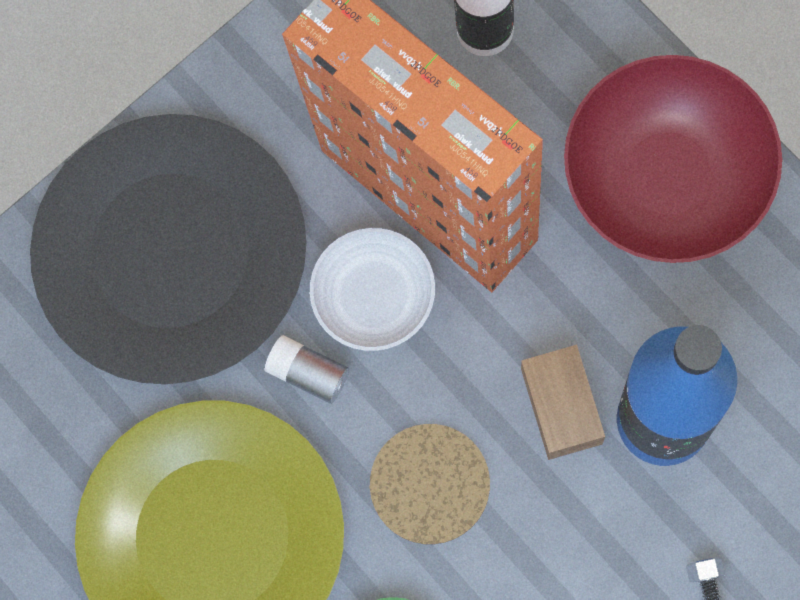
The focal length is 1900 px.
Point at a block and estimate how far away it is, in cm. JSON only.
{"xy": [562, 402], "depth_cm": 149.8}
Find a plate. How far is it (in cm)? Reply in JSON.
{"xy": [168, 249], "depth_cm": 158.5}
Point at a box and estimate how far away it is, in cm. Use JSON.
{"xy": [419, 135], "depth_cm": 130.3}
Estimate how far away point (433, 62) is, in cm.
131.3
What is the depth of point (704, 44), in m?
2.587
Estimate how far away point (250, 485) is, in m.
1.538
